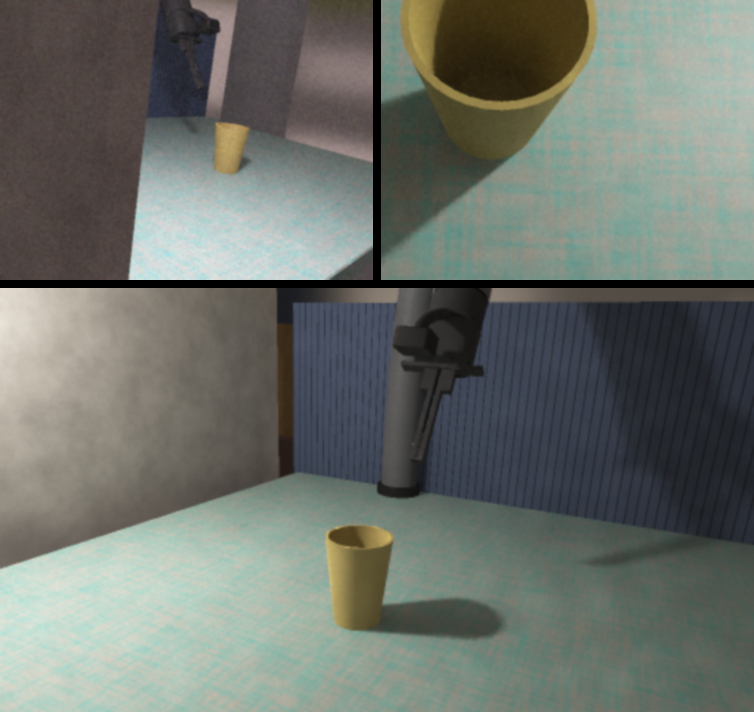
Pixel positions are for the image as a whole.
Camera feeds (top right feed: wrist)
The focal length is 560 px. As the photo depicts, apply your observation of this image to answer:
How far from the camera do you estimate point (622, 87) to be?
0.308 meters

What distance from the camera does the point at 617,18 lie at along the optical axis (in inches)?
12.64

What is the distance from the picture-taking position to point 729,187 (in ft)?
0.983

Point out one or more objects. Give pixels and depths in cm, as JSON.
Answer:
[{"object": "cup", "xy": [497, 37], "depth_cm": 26.7}]

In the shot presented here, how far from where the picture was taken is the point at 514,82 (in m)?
0.295

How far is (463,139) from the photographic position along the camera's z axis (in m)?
0.251

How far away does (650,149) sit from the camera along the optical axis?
0.299 meters

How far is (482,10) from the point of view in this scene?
24.8 centimetres

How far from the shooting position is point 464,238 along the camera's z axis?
0.882 feet
